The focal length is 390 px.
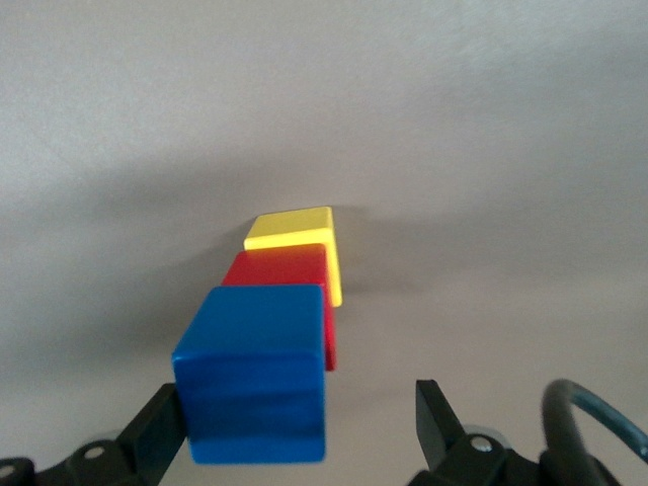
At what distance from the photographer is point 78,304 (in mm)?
286

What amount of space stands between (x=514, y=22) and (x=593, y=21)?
0.145 ft

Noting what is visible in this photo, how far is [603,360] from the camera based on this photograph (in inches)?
11.83

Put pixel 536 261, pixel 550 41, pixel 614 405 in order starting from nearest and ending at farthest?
1. pixel 550 41
2. pixel 536 261
3. pixel 614 405

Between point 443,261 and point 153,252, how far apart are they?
0.662 feet

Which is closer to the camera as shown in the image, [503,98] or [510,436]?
[503,98]

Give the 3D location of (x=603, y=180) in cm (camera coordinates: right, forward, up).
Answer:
(18.0, 25.1, 4.1)

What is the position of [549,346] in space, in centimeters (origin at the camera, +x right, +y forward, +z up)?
(17.0, 29.6, -7.8)

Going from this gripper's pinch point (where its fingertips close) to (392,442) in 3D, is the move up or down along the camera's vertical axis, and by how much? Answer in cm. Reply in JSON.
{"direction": "down", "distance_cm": 11.0}

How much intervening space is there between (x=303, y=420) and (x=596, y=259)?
24.3 cm

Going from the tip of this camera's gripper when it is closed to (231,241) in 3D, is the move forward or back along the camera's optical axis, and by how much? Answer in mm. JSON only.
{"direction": "forward", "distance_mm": 104}

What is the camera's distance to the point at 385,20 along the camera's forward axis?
220 millimetres

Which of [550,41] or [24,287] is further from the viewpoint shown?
[24,287]

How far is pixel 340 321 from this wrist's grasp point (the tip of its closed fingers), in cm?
12.9

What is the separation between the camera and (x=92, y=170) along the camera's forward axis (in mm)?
251

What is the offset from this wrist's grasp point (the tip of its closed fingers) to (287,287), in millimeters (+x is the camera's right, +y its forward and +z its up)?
(-6, 5, 42)

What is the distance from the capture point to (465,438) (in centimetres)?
10.8

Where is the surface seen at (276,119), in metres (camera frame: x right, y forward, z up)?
(-0.030, 0.239, 0.076)

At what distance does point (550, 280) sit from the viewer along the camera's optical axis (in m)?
0.277

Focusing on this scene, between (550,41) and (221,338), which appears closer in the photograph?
(221,338)

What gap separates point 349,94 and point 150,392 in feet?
0.897

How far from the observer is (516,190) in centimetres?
25.4

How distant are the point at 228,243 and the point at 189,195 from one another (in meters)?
0.040

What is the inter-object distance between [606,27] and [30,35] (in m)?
0.329

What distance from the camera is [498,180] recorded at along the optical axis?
252mm

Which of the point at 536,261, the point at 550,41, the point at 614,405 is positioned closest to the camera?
the point at 550,41

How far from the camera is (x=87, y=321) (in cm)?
29.1
